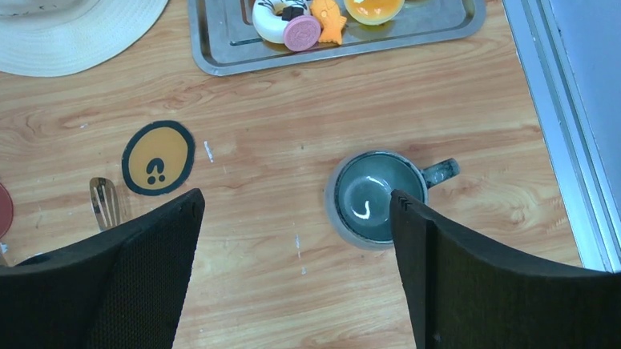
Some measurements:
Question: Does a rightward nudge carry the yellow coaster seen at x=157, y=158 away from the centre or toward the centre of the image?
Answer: toward the centre

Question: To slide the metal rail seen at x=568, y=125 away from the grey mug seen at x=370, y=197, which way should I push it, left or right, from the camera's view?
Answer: right

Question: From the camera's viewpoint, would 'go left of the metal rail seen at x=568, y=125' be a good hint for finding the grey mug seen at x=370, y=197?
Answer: yes

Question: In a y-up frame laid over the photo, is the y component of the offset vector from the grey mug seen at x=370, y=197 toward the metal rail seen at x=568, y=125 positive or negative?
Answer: positive

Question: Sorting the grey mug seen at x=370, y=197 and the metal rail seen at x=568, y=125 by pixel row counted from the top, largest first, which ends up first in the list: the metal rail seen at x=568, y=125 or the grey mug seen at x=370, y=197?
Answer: the grey mug

